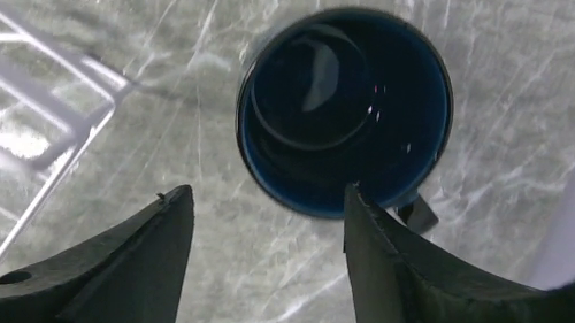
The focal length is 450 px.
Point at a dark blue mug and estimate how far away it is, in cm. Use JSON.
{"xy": [346, 91], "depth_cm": 25.6}
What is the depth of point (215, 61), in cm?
25.2
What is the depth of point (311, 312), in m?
0.306
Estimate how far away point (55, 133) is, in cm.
25.3
